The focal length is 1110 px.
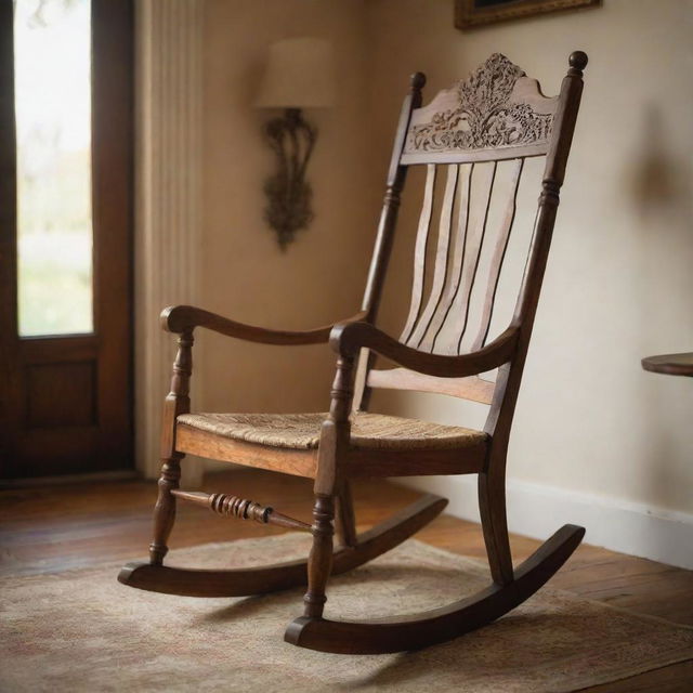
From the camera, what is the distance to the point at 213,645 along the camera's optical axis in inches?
87.6

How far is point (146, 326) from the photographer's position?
12.0 ft

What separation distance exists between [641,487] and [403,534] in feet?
2.18

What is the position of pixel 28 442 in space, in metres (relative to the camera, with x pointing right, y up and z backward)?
(-1.04, -0.31, -3.61)

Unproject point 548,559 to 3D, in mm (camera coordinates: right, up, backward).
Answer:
(458, -482, -2508)

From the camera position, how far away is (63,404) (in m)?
3.68

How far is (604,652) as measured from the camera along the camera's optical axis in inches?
87.9

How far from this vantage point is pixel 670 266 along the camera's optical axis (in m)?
2.83

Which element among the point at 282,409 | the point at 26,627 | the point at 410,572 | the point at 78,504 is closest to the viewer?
the point at 26,627

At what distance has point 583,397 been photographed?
3.09m

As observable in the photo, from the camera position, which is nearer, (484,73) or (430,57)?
(484,73)

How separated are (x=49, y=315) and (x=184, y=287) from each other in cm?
45

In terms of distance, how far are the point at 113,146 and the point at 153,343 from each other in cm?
67

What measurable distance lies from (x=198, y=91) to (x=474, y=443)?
1811 millimetres

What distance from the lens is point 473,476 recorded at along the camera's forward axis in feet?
11.2

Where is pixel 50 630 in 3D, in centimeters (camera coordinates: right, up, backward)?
(-61, -59, -229)

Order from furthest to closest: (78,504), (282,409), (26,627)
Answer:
(282,409) > (78,504) > (26,627)

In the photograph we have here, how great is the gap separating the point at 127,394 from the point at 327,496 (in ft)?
6.05

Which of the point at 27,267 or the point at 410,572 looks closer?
the point at 410,572

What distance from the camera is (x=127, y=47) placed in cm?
366

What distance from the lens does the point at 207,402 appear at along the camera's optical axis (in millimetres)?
3826

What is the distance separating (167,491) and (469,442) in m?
0.68

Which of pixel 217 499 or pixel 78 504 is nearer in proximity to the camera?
pixel 217 499
